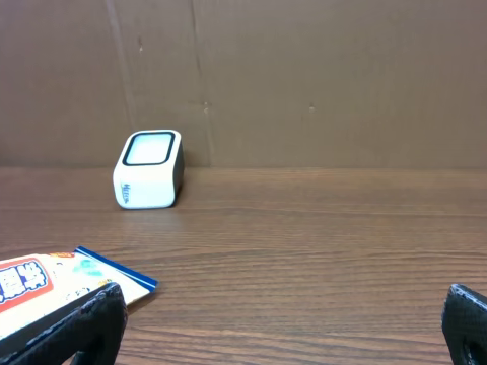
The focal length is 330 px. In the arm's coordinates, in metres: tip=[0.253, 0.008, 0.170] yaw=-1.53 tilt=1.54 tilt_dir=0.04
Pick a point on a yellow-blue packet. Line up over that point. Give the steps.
Yellow-blue packet: at (30, 284)
Spot straight below the gripper: below the image
Gap right in the image ≈ -0.227 m
Gap up in the image ≈ 0.147 m
Image right, in the arm's axes = (cos(yaw), sin(yaw)) = (cos(-1.53), sin(-1.53)) = (0.041, -0.999)
Image up, in the arm's axes = (-sin(yaw), cos(yaw)) = (0.999, 0.041)
Move = gap right · image right + gap up · image up = -0.227 · (0.041, -0.999) + 0.147 · (0.999, 0.041) = (0.138, 0.233) m
New position = tip + move = (0.253, 0.008) + (0.138, 0.233) = (0.391, 0.241) m
Distance to move = √(0.138² + 0.233²) = 0.271 m
Already lined up (within 0.02 m)? 0.271 ≥ 0.02, so no
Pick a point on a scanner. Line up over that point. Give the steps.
Scanner: at (148, 169)
Spot straight below the gripper: below the image
Gap right in the image ≈ -0.204 m
Gap up in the image ≈ 0.375 m
Image right, in the arm's axes = (cos(yaw), sin(yaw)) = (cos(-1.53), sin(-1.53)) = (0.041, -0.999)
Image up, in the arm's axes = (-sin(yaw), cos(yaw)) = (0.999, 0.041)
Move = gap right · image right + gap up · image up = -0.204 · (0.041, -0.999) + 0.375 · (0.999, 0.041) = (0.366, 0.219) m
New position = tip + move = (0.253, 0.008) + (0.366, 0.219) = (0.619, 0.227) m
Distance to move = √(0.366² + 0.219²) = 0.427 m
Already lined up (within 0.02 m)? 0.427 ≥ 0.02, so no
